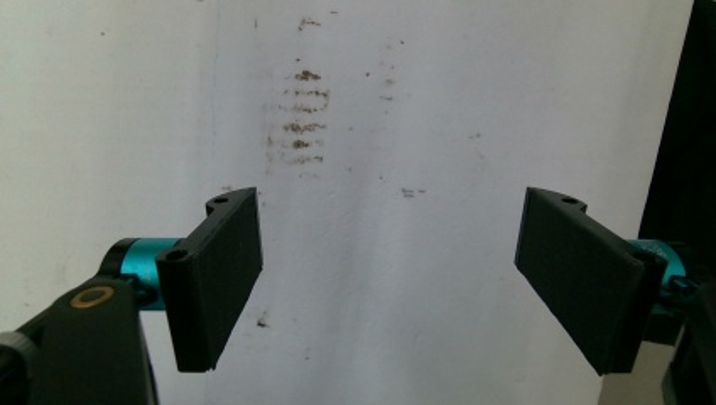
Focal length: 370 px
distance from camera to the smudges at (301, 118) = 0.249 m
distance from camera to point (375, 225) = 0.259 m
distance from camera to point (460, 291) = 0.264 m
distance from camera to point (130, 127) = 0.254 m
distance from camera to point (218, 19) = 0.240 m
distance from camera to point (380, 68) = 0.242 m
